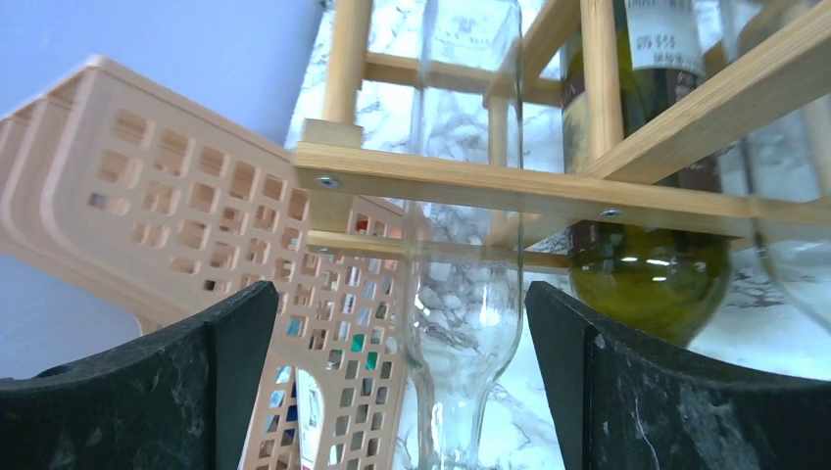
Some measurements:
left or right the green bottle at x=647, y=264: right
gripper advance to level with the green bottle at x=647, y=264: 1.3 in
